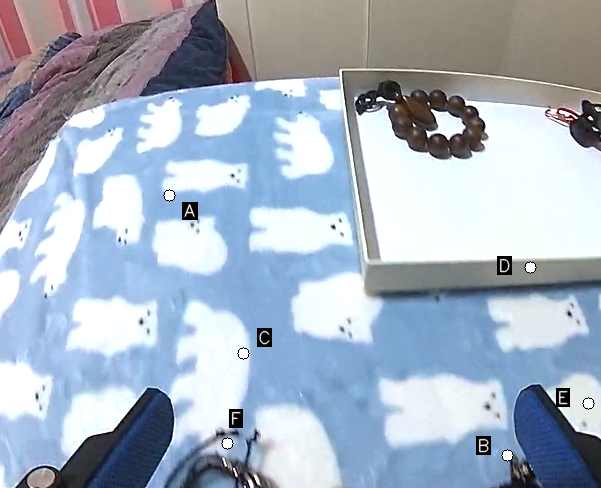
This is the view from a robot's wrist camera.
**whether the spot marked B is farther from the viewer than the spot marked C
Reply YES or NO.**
NO.

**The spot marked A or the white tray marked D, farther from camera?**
spot marked A

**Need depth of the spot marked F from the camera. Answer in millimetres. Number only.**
215

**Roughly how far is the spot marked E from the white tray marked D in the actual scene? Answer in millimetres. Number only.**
100

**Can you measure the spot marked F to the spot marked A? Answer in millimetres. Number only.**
206

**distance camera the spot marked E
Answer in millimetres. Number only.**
206

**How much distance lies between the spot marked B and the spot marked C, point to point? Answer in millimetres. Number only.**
171

